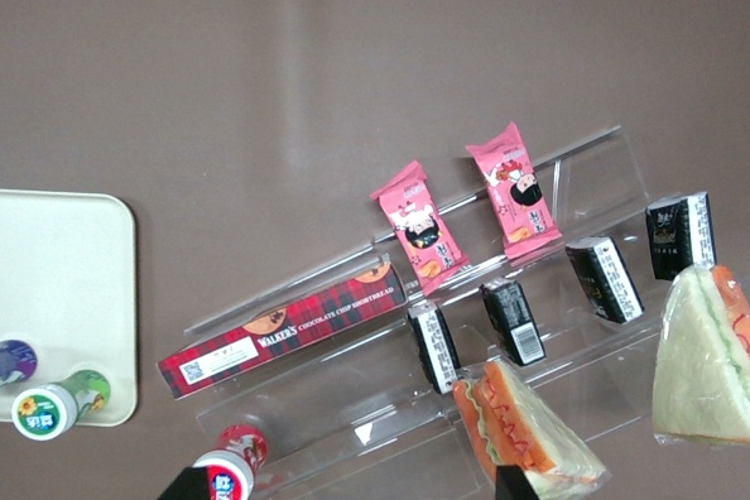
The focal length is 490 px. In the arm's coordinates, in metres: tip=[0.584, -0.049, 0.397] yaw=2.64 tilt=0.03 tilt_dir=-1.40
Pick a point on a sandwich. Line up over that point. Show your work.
Sandwich: at (717, 390)
Going straight down, the gripper lands at: (387, 314)
Offset right in the image ~ 0.235 m
Offset up in the image ~ -0.032 m
Image right, in the arm's axes = (cos(yaw), sin(yaw)) = (cos(2.64), sin(2.64)) = (-0.877, 0.481)
Image up, in the arm's axes = (-sin(yaw), cos(yaw)) = (-0.481, -0.877)
Move = offset right * image right + offset up * image up = 0.235 * (-0.877, 0.481) + (-0.032) * (-0.481, -0.877) = (-0.191, 0.141) m
Target = tip + move = (0.584, -0.049) + (-0.191, 0.141) = (0.393, 0.092) m
Length of the move = sqrt((-0.191)**2 + 0.141**2) = 0.237 m
Lined up before moving (within 0.02 m)? 0.237 >= 0.02, so no
